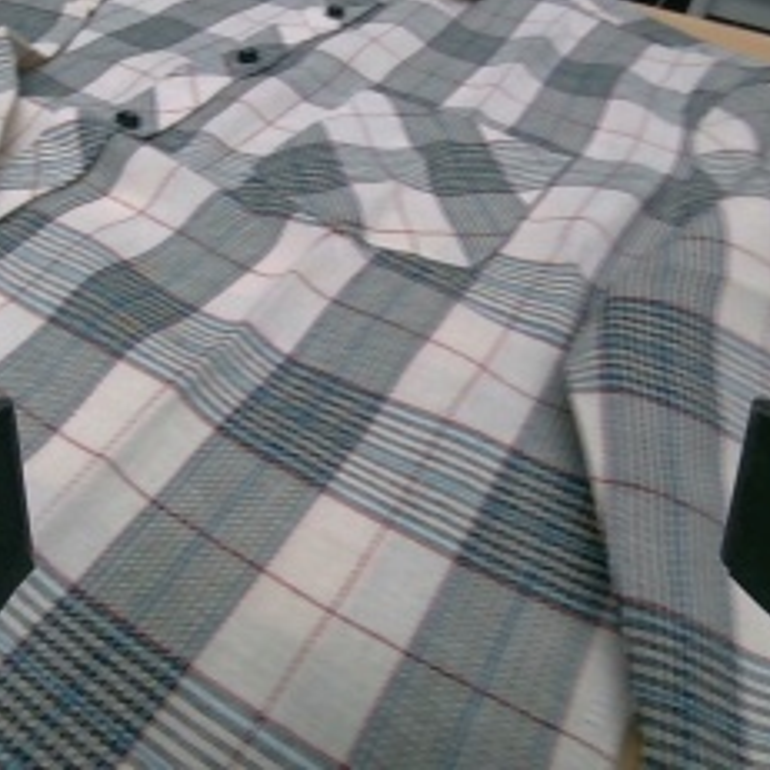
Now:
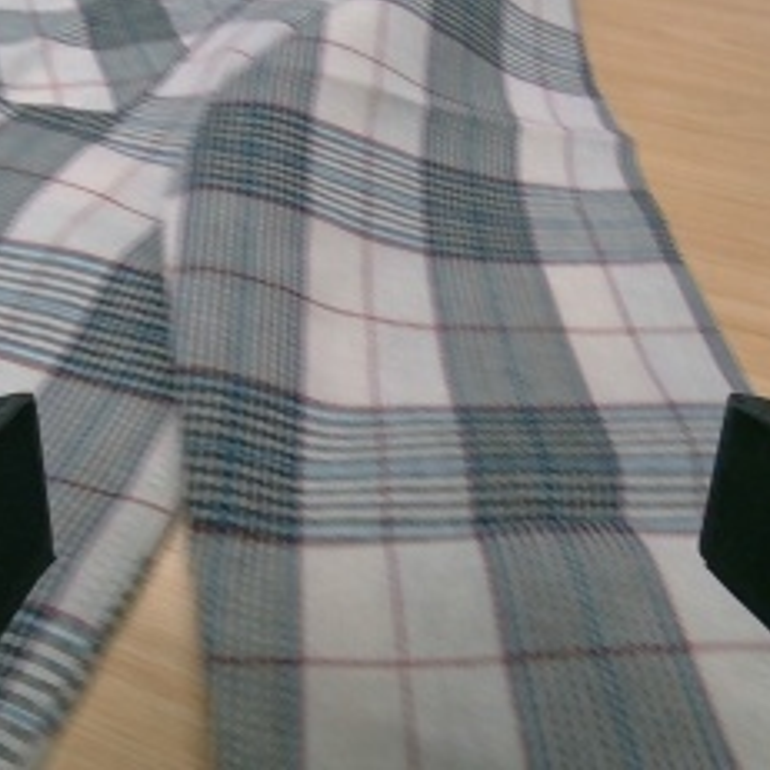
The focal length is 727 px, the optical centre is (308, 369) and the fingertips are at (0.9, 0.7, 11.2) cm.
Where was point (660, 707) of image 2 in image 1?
out of view
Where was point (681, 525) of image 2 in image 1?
out of view
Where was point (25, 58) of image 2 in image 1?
[381, 200]
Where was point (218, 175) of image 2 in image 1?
[635, 378]
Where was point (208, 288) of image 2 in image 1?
[641, 508]
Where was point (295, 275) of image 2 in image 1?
[720, 504]
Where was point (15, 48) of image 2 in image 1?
[371, 189]
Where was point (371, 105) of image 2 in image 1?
out of view
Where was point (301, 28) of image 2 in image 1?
[673, 213]
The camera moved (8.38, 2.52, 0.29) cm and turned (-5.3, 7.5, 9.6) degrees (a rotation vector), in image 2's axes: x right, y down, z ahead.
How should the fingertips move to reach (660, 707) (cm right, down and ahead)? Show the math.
Same point in image 1: out of view, so can't triangulate
Depth ≈ 13.4 cm
Right of the camera = (x − centre x) × depth / focal length = (660 − 308) × 13.4 / 727 = 6.5 cm
Down from the camera = (y − centre y) × depth / focal length = (707 − 369) × 13.4 / 727 = 6.2 cm
Offset = (right, down, depth) − fingertips = (6.5, 6.2, 13.4) − (0.9, 0.7, 11.2) = (5.6, 5.5, 2.2) cm
Between the fingers? no
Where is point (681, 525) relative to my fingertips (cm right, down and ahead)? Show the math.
Same point in image 1: out of view, so can't triangulate
Depth ≈ 16.0 cm
Right of the camera = (x − centre x) × depth / focal length = (681 − 308) × 16.0 / 727 = 8.2 cm
Down from the camera = (y − centre y) × depth / focal length = (525 − 369) × 16.0 / 727 = 3.4 cm
Offset = (right, down, depth) − fingertips = (8.2, 3.4, 16.0) − (0.9, 0.7, 11.2) = (7.3, 2.7, 4.8) cm
Between the fingers? no
